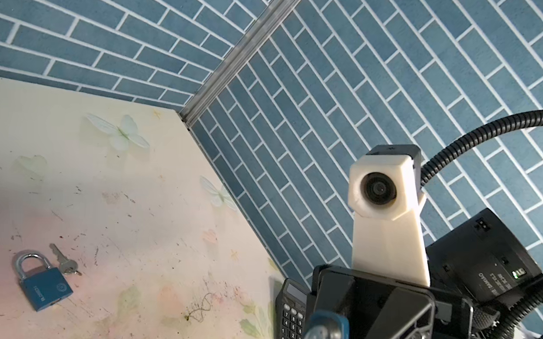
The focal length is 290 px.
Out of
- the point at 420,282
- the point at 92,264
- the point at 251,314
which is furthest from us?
the point at 251,314

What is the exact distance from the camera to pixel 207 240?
592mm

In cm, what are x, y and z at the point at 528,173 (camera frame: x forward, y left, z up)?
(55.3, -51.3, -0.9)

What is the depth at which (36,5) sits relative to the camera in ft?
1.474

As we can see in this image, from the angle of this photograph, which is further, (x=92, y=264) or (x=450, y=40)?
(x=450, y=40)

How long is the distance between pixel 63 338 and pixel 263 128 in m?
0.582

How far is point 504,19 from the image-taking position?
1.851 feet

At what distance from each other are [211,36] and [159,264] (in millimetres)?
475

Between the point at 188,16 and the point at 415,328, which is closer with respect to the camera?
the point at 415,328

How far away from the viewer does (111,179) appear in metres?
0.513

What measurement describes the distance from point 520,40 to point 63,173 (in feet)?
2.682

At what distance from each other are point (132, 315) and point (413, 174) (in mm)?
402

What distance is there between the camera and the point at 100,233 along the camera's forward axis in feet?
1.429

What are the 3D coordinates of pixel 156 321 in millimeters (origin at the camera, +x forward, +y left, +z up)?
(409, 162, -203)

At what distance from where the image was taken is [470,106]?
592 mm

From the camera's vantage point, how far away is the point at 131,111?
0.668 metres

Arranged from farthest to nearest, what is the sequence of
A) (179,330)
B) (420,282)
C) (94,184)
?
(94,184)
(179,330)
(420,282)

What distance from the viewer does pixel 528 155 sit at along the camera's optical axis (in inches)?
21.73

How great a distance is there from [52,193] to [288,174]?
490 millimetres

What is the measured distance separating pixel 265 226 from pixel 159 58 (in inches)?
17.68

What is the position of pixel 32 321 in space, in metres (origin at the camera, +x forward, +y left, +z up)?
(0.315, 0.253, -0.152)

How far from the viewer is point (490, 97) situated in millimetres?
577
